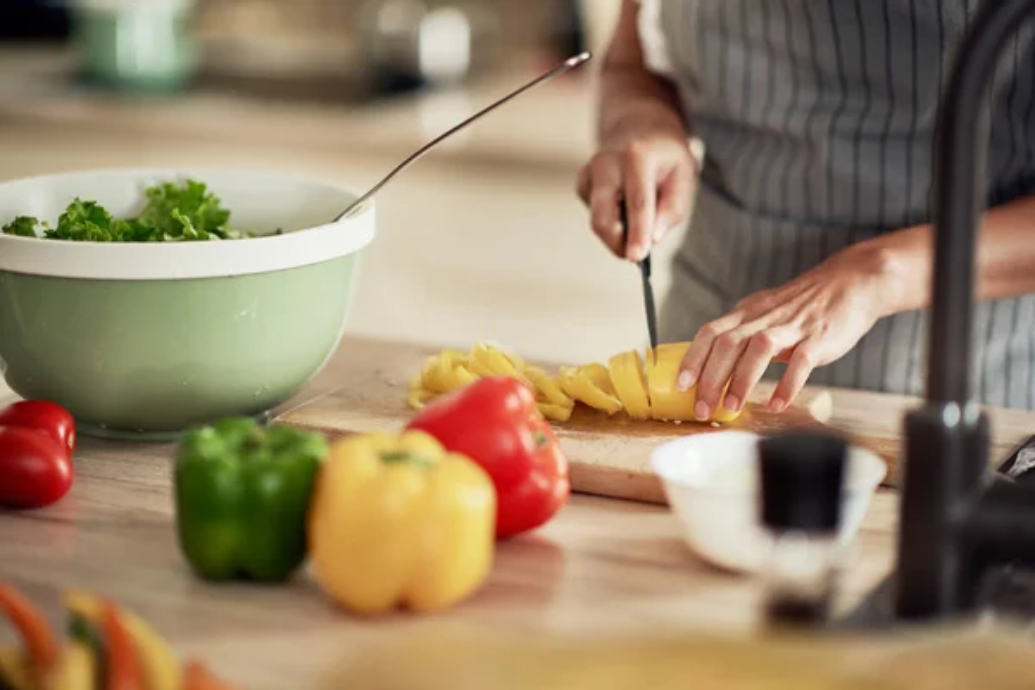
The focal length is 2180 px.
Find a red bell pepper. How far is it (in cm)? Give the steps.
Position in the image: (504, 447)
Edges: (457, 390), (554, 513)
Size in pixels = √((554 - 457)² + (513 - 390)²) = 157 px
Physical size ≈ 7.8 cm
Depth = focal length × physical size / size in pixels = 2180 × 7.8 / 157 = 108.3 cm
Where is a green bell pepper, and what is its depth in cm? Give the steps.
Position in the image: (245, 499)
Edges: (228, 578), (261, 426)
Size in pixels = √((261 - 228)² + (578 - 426)²) = 156 px
Physical size ≈ 7.3 cm
Depth = focal length × physical size / size in pixels = 2180 × 7.3 / 156 = 102.0 cm
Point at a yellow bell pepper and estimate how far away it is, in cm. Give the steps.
Position in the image: (401, 523)
Edges: (309, 516), (494, 532)
Size in pixels = √((494 - 309)² + (532 - 516)²) = 186 px
Physical size ≈ 8.5 cm
Depth = focal length × physical size / size in pixels = 2180 × 8.5 / 186 = 99.6 cm
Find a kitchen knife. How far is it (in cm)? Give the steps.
Position in the image: (644, 280)
Edges: (623, 199), (656, 361)
Size in pixels = √((656 - 623)² + (361 - 199)²) = 165 px
Physical size ≈ 10.0 cm
Depth = focal length × physical size / size in pixels = 2180 × 10.0 / 165 = 132.1 cm
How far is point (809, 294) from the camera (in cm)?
126.4
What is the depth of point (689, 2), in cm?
150.8
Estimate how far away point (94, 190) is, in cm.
133.4
